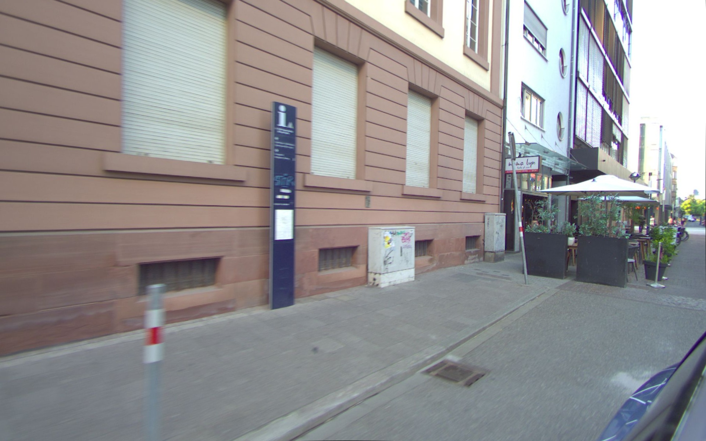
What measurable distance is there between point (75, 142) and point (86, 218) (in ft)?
2.43

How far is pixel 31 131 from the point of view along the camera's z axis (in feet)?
11.2

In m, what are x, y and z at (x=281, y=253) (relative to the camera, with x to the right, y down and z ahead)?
(-0.95, 0.50, 5.18)

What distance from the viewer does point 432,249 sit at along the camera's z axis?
28.8 ft

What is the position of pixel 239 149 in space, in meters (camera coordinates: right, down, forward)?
(-1.49, -0.88, 4.97)

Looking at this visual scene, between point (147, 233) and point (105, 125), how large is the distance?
1168mm

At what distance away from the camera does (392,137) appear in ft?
24.5

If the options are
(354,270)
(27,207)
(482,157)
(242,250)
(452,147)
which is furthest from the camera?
(482,157)

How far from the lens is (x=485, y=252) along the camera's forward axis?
10848 millimetres

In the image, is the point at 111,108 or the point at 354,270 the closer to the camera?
the point at 111,108

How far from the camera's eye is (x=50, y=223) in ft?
11.6

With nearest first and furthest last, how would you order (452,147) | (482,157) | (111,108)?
(111,108)
(452,147)
(482,157)

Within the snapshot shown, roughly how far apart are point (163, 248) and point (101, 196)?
32.7 inches

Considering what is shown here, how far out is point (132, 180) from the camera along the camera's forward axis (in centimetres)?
404

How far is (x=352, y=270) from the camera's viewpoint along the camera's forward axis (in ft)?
21.7

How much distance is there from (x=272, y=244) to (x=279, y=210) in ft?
1.54

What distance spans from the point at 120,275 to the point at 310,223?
9.13 feet

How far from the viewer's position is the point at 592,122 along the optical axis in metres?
20.6

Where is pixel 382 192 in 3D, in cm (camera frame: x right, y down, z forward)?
(68, -46, 729)

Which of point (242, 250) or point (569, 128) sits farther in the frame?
point (569, 128)

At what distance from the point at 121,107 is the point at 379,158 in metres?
4.40

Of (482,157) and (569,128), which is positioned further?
(569,128)

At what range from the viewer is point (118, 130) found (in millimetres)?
3921
